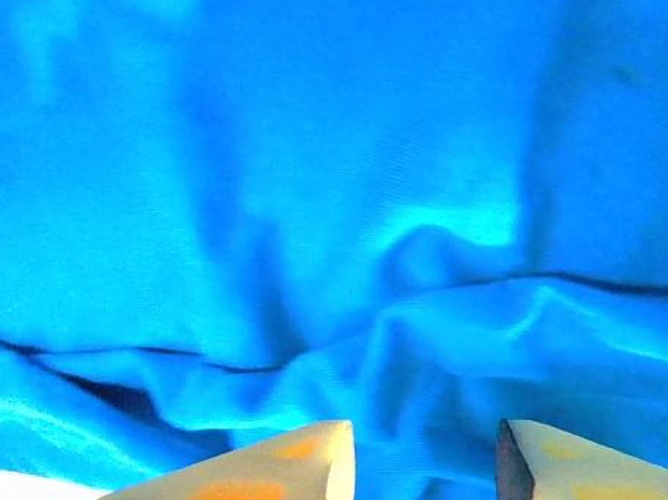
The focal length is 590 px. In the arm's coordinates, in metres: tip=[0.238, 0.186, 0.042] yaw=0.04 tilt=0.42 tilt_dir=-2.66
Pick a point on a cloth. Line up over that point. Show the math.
Cloth: pixel (425, 165)
Where the gripper would land: (472, 352)
Offset right in the image ≈ -0.011 m
Offset up in the image ≈ 0.037 m
Image right, in the arm's axes = (cos(yaw), sin(yaw)) = (cos(0.04), sin(0.04)) = (0.999, 0.040)
Image up, in the arm's axes = (-sin(yaw), cos(yaw)) = (-0.040, 0.999)
Move = offset right × image right + offset up × image up = -0.011 × (0.999, 0.040) + 0.037 × (-0.040, 0.999) = (-0.012, 0.037) m
Target = tip + move = (0.238, 0.186) + (-0.012, 0.037) = (0.226, 0.223) m
Length of the move = √((-0.012)² + 0.037²) = 0.039 m
Lined up before moving (within 0.02 m)? 0.039 ≥ 0.02, so no
